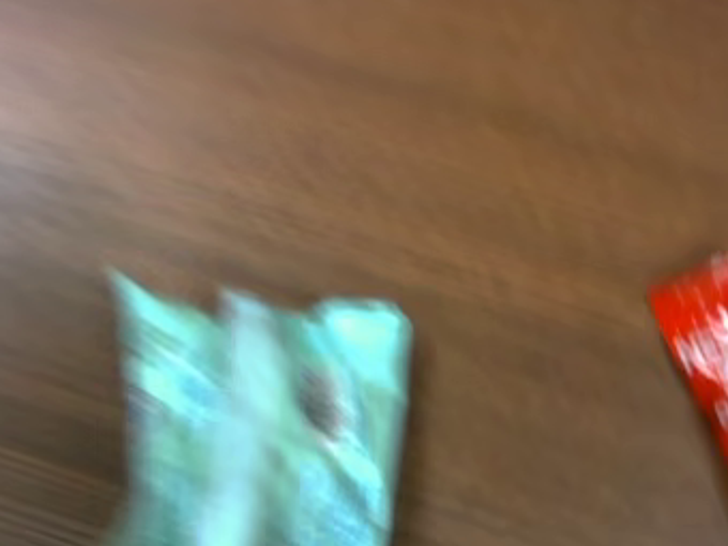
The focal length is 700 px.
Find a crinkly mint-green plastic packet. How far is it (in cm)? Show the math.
Position in the image: (255, 491)
Edge pixels: (124, 509), (391, 533)
Size in the image = √((391 − 124)² + (533 − 509)²) = 268 px
Physical size ≈ 7.3 cm
Depth = focal length × physical size / size in the image = 700 × 7.3 / 268 = 19.1 cm
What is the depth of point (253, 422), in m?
0.192
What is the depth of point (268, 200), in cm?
20.2
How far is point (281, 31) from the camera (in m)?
0.211
